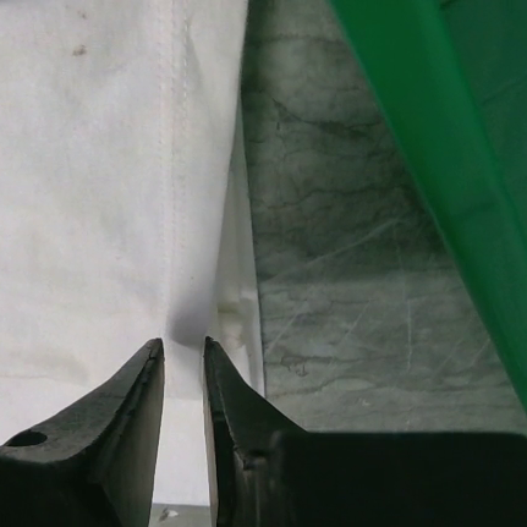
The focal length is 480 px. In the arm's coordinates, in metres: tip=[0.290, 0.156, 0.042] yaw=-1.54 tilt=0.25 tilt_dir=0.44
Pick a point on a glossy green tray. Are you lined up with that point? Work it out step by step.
Glossy green tray: pixel (516, 235)
Where the gripper would land: (190, 308)
Offset right in the picture ≈ 0.064 m
Offset up in the picture ≈ 0.062 m
Picture right, in the arm's axes = (cos(yaw), sin(yaw)) = (cos(-1.54), sin(-1.54)) = (0.031, -1.000)
Picture up, in the arm's axes = (-sin(yaw), cos(yaw)) = (1.000, 0.031)
Move = offset right × picture right + offset up × picture up = 0.064 × (0.031, -1.000) + 0.062 × (1.000, 0.031) = (0.064, -0.062) m
Target = tip + move = (0.290, 0.156) + (0.064, -0.062) = (0.354, 0.094) m
Length of the move = √(0.064² + (-0.062)²) = 0.089 m
Lined up (within 0.02 m)? 0.089 ≥ 0.02, so no
